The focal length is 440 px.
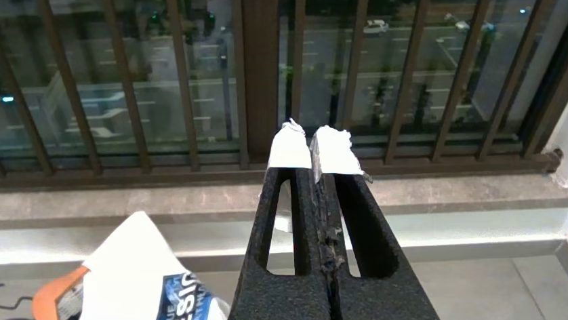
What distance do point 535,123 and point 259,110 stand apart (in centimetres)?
71.1

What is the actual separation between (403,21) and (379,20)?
2.05 inches

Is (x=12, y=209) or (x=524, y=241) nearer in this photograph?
(x=12, y=209)

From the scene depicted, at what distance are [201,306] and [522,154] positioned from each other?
0.919m

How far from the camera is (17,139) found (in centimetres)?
107.2

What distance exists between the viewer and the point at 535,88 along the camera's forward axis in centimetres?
111.2

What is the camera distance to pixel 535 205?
115.3 centimetres

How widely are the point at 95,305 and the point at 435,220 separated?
872 millimetres

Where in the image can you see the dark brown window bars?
[257, 47]

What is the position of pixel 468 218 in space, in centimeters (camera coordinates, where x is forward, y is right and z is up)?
(121.8, 50.9, -16.0)

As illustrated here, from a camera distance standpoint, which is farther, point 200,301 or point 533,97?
point 533,97

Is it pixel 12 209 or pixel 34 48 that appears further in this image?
pixel 12 209

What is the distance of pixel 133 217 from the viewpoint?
96.1 cm

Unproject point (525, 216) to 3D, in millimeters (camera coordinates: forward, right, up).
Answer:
(1224, 668, -155)

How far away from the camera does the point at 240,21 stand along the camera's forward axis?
0.883 metres

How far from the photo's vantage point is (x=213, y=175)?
1131 mm

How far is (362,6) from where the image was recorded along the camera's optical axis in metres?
0.882

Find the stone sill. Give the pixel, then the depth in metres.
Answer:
(447, 196), 1.144 metres

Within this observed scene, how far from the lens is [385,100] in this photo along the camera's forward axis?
3.505ft
